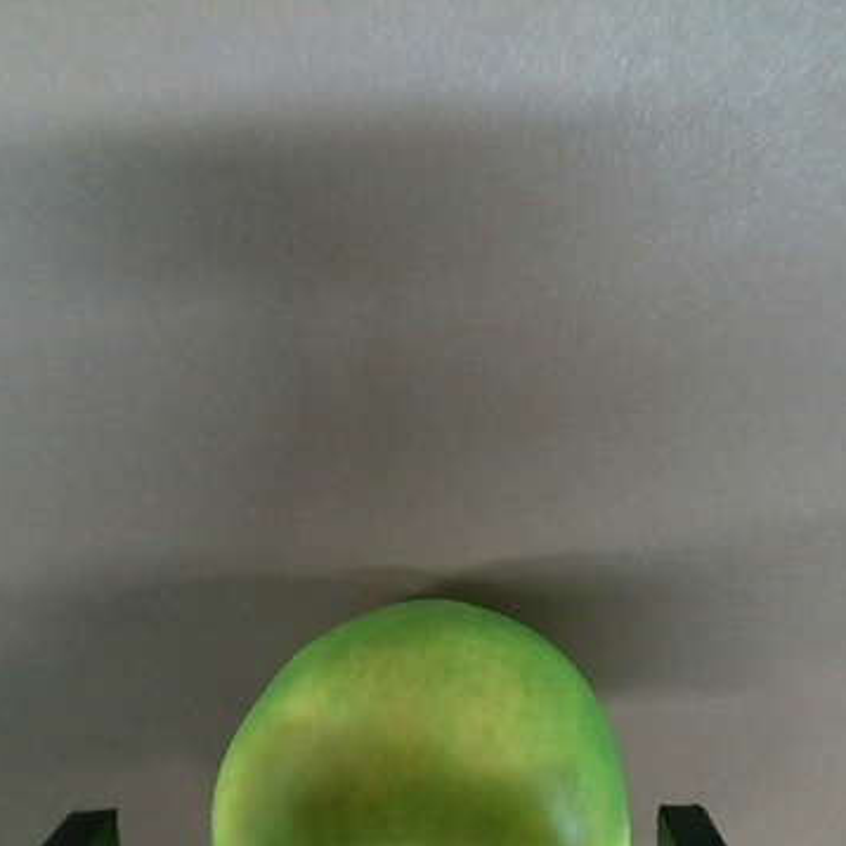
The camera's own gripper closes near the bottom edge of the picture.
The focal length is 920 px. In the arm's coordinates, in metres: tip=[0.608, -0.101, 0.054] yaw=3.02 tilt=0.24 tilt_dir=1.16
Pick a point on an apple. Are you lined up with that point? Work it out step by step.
Apple: at (421, 795)
Where the gripper would land: (389, 825)
Offset right in the image ≈ 0.007 m
Offset up in the image ≈ 0.011 m
Image right, in the arm's axes = (cos(yaw), sin(yaw)) = (cos(3.02), sin(3.02)) = (-0.993, 0.121)
Image up, in the arm's axes = (-sin(yaw), cos(yaw)) = (-0.121, -0.993)
Move = offset right × image right + offset up × image up = 0.007 × (-0.993, 0.121) + 0.011 × (-0.121, -0.993) = (-0.008, -0.010) m
Target = tip + move = (0.608, -0.101) + (-0.008, -0.010) = (0.600, -0.111) m
Distance to move = √((-0.008)² + (-0.010)²) = 0.013 m
Lined up (within 0.02 m)? 0.013 < 0.02, so yes
